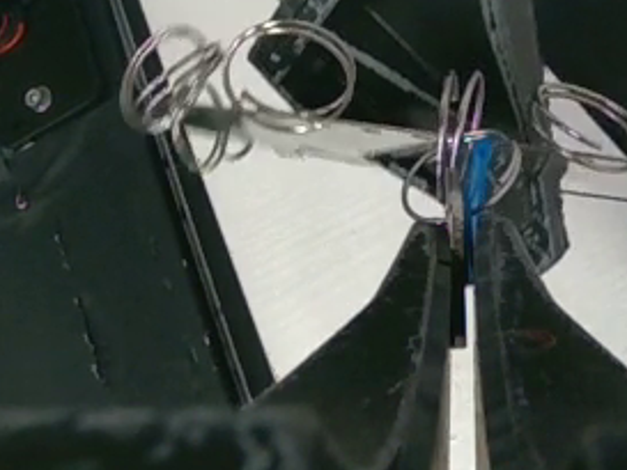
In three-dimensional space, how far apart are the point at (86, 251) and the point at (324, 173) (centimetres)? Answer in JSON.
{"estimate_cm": 13.8}
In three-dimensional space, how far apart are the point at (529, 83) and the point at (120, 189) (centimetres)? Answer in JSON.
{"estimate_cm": 35.0}
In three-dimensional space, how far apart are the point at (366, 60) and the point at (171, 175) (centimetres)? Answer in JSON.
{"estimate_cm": 31.0}
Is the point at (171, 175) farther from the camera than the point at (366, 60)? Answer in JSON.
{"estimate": true}
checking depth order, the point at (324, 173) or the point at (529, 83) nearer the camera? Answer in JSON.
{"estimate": "point at (529, 83)"}
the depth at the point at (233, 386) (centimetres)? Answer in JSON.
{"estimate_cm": 49.7}
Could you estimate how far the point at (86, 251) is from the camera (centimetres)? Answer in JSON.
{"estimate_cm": 53.8}
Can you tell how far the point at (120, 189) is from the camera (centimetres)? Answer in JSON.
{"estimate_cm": 53.4}
